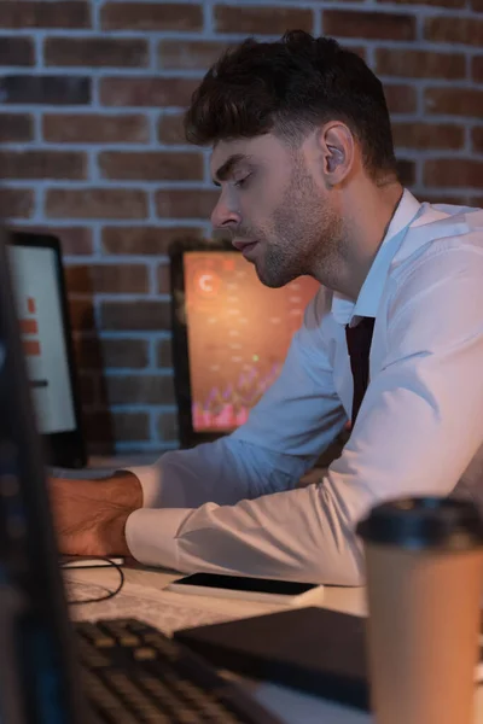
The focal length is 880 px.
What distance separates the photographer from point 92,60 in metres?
2.02

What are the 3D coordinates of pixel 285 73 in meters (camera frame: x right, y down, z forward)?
(0.07, -0.49, 1.50)

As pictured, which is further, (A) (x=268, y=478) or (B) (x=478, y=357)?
(A) (x=268, y=478)

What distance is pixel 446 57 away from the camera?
6.94 feet

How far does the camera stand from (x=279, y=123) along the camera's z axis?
4.84 ft

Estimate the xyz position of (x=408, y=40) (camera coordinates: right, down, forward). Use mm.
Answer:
(395, -761, 2092)

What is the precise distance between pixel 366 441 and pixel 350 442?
0.09 feet

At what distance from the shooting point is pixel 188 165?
205 centimetres

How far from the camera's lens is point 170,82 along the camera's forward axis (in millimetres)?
2037

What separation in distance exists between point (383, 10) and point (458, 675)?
1.89 meters

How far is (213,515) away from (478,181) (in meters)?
1.39

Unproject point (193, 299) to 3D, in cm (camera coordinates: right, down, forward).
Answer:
(-11, -14, 196)

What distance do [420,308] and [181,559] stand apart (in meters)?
0.46

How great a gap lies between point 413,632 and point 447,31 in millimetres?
1933

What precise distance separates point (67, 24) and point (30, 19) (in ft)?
0.26

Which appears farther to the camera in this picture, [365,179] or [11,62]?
[11,62]

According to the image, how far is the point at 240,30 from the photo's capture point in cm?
204

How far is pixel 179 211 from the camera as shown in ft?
6.74

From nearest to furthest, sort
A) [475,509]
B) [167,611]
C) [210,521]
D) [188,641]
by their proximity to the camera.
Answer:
[475,509], [188,641], [167,611], [210,521]

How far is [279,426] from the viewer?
1.67 meters

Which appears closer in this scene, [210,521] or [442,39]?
[210,521]

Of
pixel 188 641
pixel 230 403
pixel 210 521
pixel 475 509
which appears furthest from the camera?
pixel 230 403

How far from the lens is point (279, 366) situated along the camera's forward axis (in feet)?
6.47
